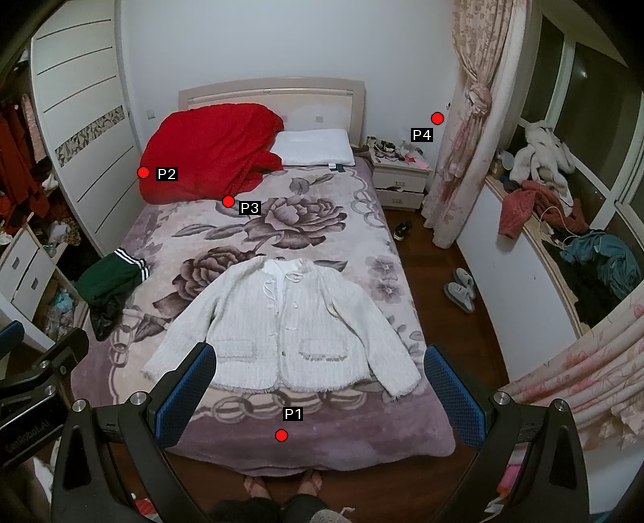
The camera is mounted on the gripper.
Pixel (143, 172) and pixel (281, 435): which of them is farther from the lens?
pixel (143, 172)
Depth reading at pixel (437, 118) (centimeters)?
159 cm
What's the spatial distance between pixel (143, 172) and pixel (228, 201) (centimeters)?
63 cm
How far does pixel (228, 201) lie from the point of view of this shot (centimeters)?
119 cm
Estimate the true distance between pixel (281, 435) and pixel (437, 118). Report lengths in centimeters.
225 cm
